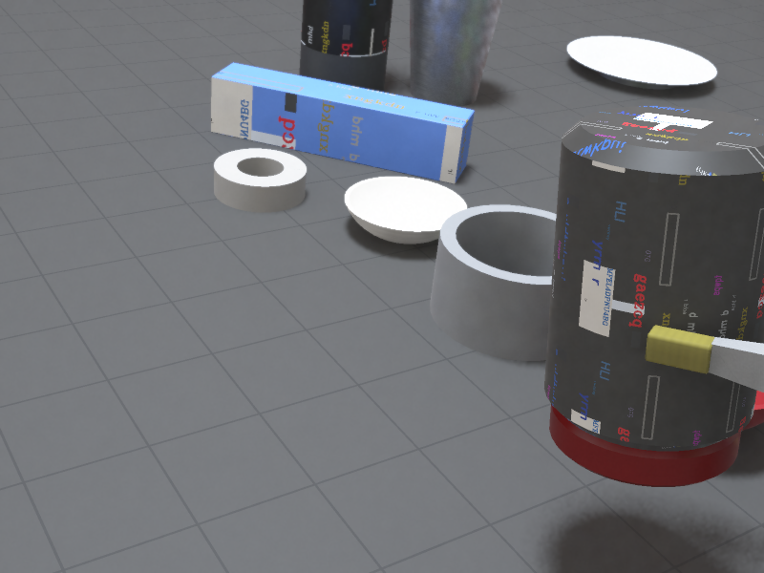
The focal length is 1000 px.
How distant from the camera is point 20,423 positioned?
0.46 metres

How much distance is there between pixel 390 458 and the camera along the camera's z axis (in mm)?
461

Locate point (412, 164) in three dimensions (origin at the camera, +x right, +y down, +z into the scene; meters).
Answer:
(0.022, -0.089, 0.735)

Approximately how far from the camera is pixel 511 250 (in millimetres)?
603

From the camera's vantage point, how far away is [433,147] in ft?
2.37

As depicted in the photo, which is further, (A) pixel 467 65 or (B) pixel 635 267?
(A) pixel 467 65

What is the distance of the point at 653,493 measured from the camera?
45.8 cm

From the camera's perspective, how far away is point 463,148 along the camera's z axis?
73.3cm

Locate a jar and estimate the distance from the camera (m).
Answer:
[643, 267], 0.324 m

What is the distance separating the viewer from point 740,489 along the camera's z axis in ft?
1.53

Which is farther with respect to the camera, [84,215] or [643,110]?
[84,215]

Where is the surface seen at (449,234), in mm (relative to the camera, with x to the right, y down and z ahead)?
(37, -29, 557)

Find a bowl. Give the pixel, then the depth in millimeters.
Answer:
[402, 208], 679 millimeters

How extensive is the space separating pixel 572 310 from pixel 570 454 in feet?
0.19

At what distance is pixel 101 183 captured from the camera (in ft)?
2.23

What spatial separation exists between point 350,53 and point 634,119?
1.700 ft

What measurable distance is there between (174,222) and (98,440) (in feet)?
0.71

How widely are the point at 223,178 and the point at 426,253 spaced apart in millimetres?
144

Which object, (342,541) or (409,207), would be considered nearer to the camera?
(342,541)
